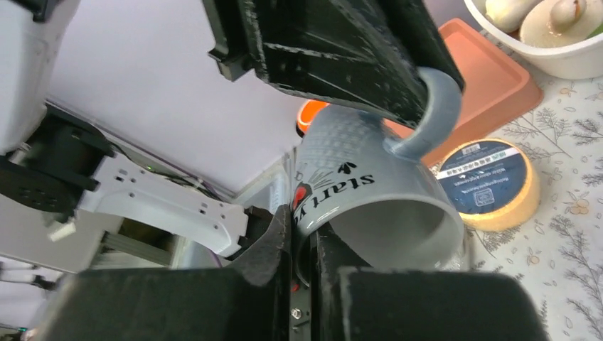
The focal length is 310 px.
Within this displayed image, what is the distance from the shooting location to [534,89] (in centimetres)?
37.2

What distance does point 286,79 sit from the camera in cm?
14.5

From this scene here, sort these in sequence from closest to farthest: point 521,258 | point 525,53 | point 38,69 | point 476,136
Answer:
1. point 38,69
2. point 521,258
3. point 525,53
4. point 476,136

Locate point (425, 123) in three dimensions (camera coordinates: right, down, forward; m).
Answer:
(0.046, -0.019, 0.116)

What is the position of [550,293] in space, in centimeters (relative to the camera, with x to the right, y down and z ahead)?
(23.0, 11.2, 28.5)

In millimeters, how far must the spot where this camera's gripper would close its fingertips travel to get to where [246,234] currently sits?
303

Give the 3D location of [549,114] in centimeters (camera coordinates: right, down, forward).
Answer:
(29.3, -7.1, 36.4)

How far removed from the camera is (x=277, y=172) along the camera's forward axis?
29.64 inches

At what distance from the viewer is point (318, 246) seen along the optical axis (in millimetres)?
94

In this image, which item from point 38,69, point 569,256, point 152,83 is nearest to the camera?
point 38,69

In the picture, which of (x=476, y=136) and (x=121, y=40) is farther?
(x=121, y=40)

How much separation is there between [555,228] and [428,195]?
0.289m

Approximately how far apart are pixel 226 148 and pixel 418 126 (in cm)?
67.0

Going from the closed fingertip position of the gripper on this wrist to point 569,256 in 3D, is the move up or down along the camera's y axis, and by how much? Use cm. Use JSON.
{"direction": "down", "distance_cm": 6.0}

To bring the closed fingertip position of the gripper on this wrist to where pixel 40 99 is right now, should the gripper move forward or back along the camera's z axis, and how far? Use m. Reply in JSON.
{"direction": "forward", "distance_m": 0.116}

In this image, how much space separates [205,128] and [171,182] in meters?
0.328

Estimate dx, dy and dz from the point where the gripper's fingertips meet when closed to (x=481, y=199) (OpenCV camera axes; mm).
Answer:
(195, 9, 184)

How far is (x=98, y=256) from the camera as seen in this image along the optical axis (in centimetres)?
206.1

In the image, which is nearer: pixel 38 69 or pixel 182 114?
pixel 38 69

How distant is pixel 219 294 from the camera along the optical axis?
33 mm

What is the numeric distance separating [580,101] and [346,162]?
381 millimetres

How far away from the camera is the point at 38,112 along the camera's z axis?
11.18 inches

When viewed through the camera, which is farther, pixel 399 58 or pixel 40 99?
pixel 40 99

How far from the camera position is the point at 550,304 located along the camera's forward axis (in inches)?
11.05

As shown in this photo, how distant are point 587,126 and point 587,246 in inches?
5.33

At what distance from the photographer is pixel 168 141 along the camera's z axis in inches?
28.27
